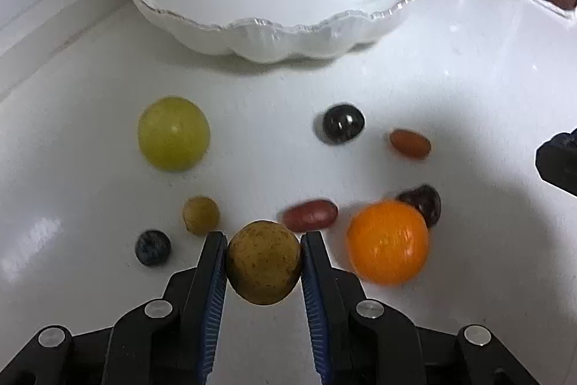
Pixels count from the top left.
Q1. Looking at a transparency of this image from the side where it reads correctly, is the blueberry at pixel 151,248 to the left or right?
A1. Left.

Q2. If the left arm grips the green-yellow fruit at pixel 171,126 across its width and the right arm grips the blueberry the same way, which arm's gripper is open narrower, right arm or left arm?
A2. Right arm.

Q3. If objects were handed over in order from the top of the image to the bottom, which of the blueberry or the green-yellow fruit at pixel 171,126 would be handed over first?
A3. The green-yellow fruit.

